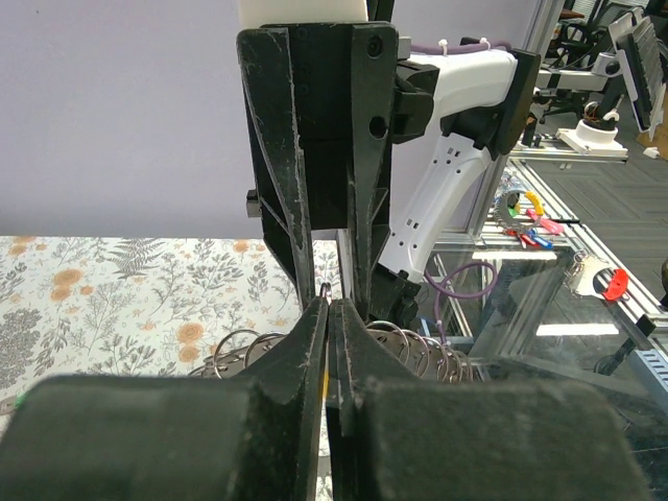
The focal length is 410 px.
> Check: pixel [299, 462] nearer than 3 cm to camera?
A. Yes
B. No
B.
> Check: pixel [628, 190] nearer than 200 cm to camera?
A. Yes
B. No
B.
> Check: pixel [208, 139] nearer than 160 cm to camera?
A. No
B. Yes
B.
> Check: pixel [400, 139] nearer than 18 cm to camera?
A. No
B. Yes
A.
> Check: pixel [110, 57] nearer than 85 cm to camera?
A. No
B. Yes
B.
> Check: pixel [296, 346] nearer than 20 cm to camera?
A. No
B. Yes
B.
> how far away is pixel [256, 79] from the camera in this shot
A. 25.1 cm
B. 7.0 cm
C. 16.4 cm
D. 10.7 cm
C.
